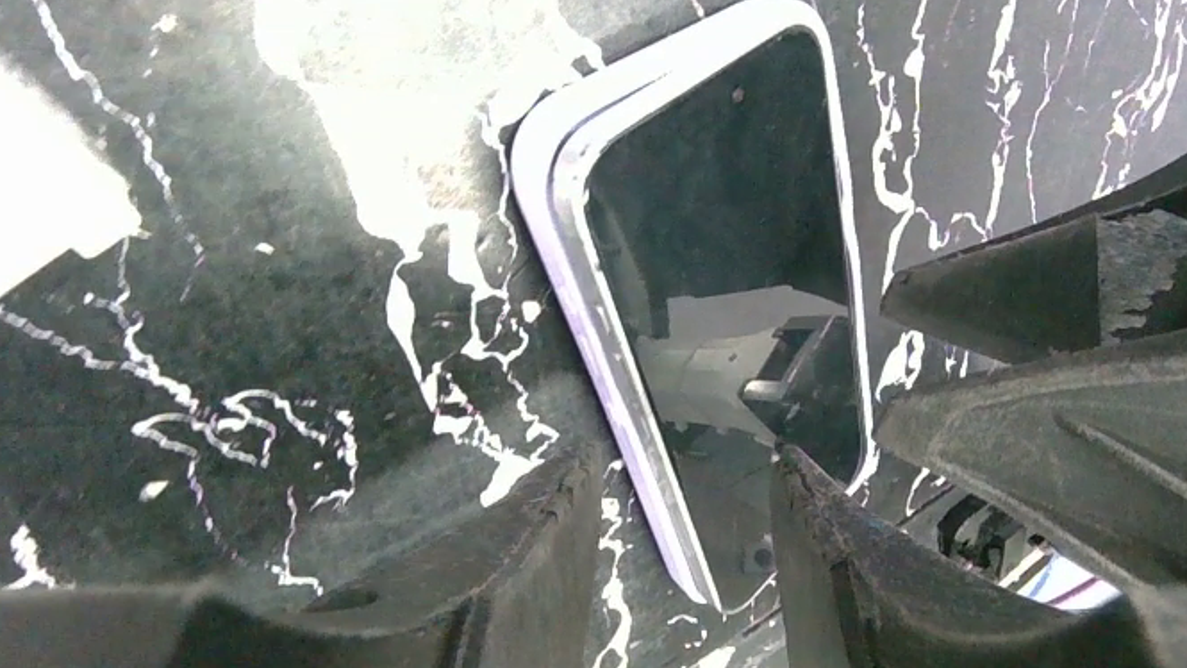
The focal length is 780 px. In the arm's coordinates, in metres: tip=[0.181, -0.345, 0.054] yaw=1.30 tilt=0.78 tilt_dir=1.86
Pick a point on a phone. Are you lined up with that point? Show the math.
Phone: pixel (679, 165)
Going straight down, the gripper lands at: (577, 386)
Gap right in the image ≈ 0.022 m
Gap up in the image ≈ 0.049 m
Image right, in the arm's axes = (cos(yaw), sin(yaw)) = (cos(1.30), sin(1.30)) = (0.267, 0.964)
Image up, in the arm's axes = (-sin(yaw), cos(yaw)) = (-0.964, 0.267)
Move = gap right × image right + gap up × image up = 0.022 × (0.267, 0.964) + 0.049 × (-0.964, 0.267) = (-0.041, 0.034) m
Target = tip + move = (0.181, -0.345) + (-0.041, 0.034) = (0.140, -0.311) m
Length of the move = √((-0.041)² + 0.034²) = 0.053 m
Lined up (within 0.02 m)? 0.053 ≥ 0.02, so no
